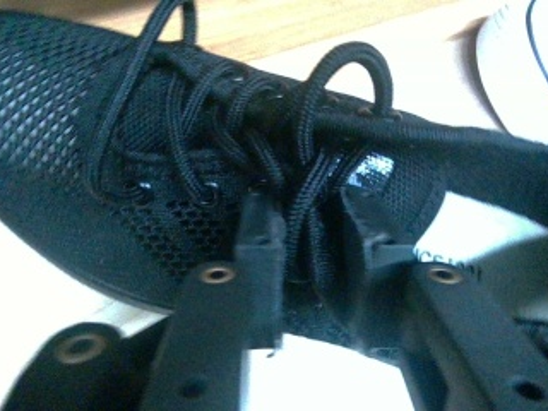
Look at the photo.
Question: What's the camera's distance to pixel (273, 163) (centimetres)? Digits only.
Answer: 11.1

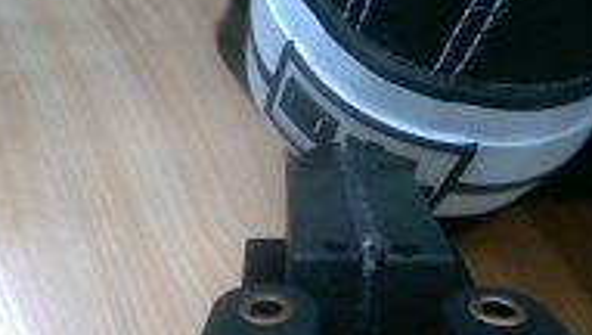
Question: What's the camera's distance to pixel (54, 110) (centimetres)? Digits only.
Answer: 36.1

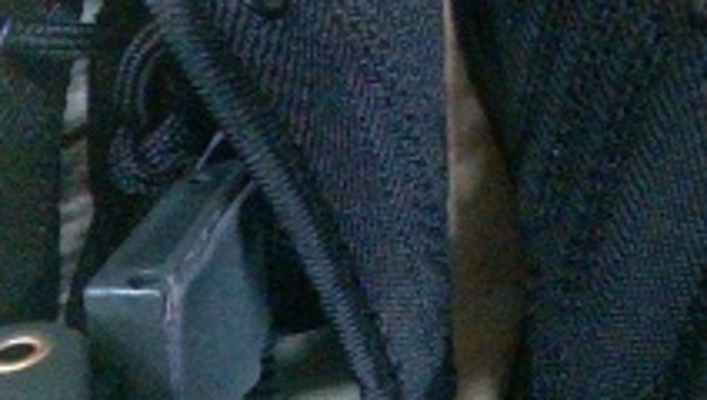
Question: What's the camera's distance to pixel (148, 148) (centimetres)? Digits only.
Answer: 10.0

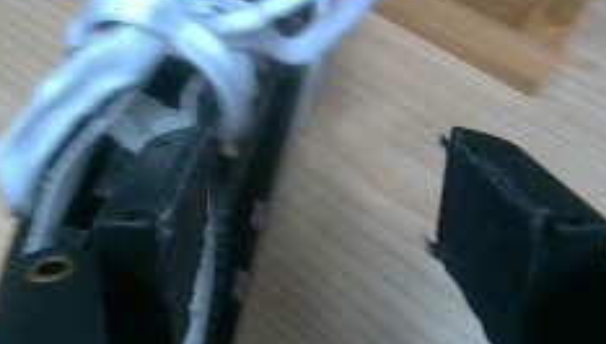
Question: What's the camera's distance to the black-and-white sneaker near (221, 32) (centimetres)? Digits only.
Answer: 14.2

